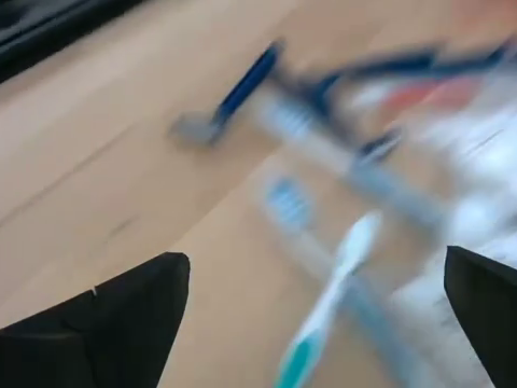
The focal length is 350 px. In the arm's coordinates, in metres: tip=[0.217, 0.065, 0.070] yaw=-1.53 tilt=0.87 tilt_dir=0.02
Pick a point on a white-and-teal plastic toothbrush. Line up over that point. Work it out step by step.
White-and-teal plastic toothbrush: pixel (307, 345)
Where the gripper would land: (298, 315)
Gap right in the image ~ 0.003 m
Gap up in the image ~ -0.014 m
Image right, in the arm's axes = (cos(yaw), sin(yaw)) = (cos(-1.53), sin(-1.53)) = (0.041, -0.999)
Image up, in the arm's axes = (-sin(yaw), cos(yaw)) = (0.999, 0.041)
Move = gap right * image right + gap up * image up = 0.003 * (0.041, -0.999) + (-0.014) * (0.999, 0.041) = (-0.014, -0.004) m
Target = tip + move = (0.217, 0.065) + (-0.014, -0.004) = (0.203, 0.061) m
Length of the move = sqrt((-0.014)**2 + (-0.004)**2) = 0.015 m
Lined up to begin with (within 0.02 m)? 0.015 < 0.02, so yes
